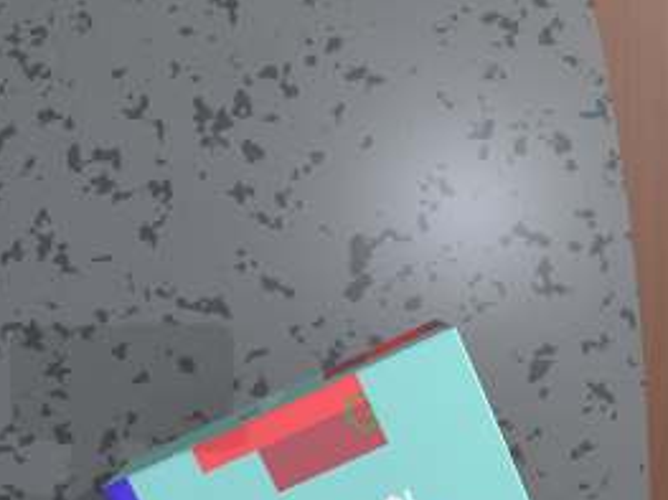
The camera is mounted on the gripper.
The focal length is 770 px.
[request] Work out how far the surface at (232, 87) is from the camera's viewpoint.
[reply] 9.0 inches
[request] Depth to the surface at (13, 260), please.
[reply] 8.9 inches
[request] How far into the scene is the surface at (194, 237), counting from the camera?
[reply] 8.9 inches
